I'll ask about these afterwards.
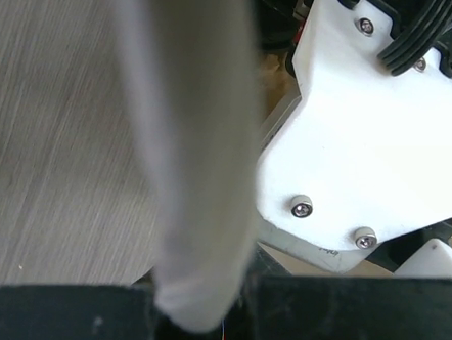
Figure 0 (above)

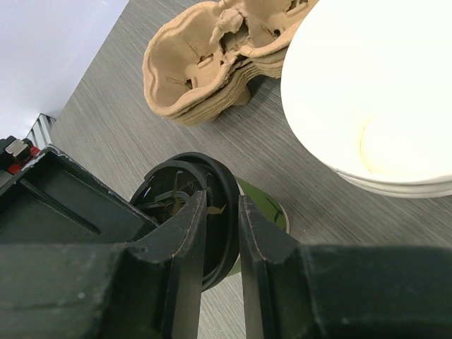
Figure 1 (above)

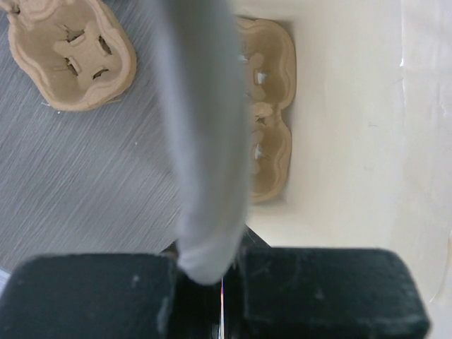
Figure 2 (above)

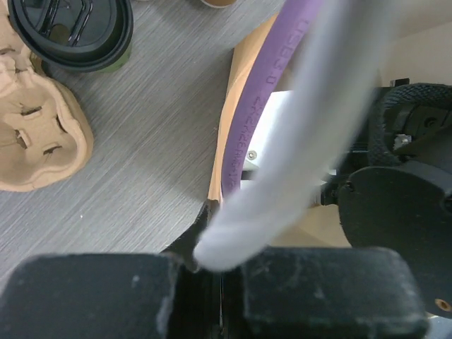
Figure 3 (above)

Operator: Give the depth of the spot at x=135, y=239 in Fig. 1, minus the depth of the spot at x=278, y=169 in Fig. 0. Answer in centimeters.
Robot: 6 cm
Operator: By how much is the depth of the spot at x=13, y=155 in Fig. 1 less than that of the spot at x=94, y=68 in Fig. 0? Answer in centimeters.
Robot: 19 cm
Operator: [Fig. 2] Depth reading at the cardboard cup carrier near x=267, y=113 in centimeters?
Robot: 30 cm
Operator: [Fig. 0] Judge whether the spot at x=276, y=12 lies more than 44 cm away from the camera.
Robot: no
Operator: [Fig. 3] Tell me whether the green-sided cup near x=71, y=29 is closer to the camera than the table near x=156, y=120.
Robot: yes
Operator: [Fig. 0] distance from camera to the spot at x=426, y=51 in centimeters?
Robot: 11 cm
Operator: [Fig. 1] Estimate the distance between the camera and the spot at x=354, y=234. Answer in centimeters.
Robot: 22 cm
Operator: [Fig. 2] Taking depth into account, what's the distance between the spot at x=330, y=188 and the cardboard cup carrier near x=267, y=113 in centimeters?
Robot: 11 cm
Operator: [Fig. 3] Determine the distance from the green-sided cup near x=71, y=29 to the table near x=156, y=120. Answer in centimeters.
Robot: 15 cm
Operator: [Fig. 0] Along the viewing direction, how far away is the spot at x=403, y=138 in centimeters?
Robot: 11 cm
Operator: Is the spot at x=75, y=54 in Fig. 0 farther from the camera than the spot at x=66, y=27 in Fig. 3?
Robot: yes
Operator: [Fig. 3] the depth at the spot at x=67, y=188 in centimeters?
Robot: 34 cm
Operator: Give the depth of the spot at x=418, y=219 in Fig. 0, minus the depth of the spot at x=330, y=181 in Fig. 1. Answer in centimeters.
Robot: -13 cm
